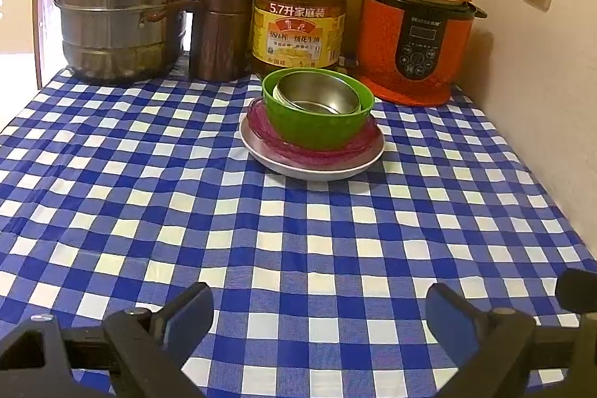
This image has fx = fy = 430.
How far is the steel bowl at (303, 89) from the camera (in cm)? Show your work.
True size ≈ 11.6 cm
Edge pixels: (276, 85), (359, 100)
Apparent size = √((359 − 276)² + (100 − 85)²) = 84 px
Depth = focal length × true size ÷ apparent size = 430 × 11.6 ÷ 84 = 59.4 cm
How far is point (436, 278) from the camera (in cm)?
44.3
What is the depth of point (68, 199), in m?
0.463
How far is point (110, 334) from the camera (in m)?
0.083
